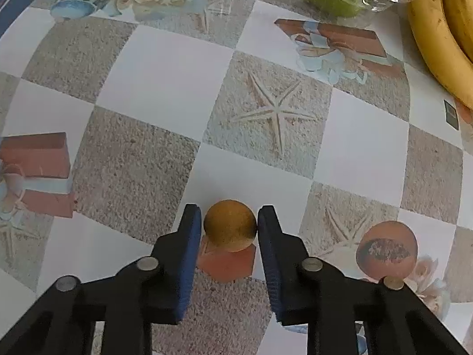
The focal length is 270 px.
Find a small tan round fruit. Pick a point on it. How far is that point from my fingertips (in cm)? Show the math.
Where the fingertips would meet: pixel (225, 211), depth ≈ 13.1 cm
Small tan round fruit: pixel (230, 221), depth ≈ 11.8 cm
Forward = object depth - fingertip depth = 11.8 - 13.1 = -1.3 cm
Right of the fingertips ≈ 0.2 cm
Down from the fingertips ≈ 0.1 cm
Straight-line distance = √(forward² + right² + down²) = √((-1.3)² + 0.2² + 0.1²) = 1.3 cm
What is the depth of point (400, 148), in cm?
15.6
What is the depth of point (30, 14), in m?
0.157
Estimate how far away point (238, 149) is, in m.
0.147
